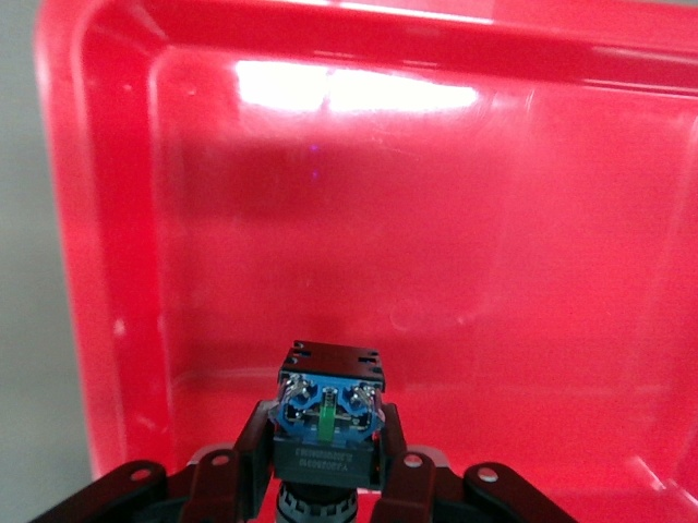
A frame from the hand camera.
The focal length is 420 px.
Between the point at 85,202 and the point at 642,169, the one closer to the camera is the point at 85,202.
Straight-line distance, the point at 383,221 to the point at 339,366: 0.071 metres.
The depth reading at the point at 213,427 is 0.210 metres.
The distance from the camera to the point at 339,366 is 0.139 metres.
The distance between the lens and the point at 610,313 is 0.208 metres.
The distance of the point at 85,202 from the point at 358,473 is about 0.130 metres.
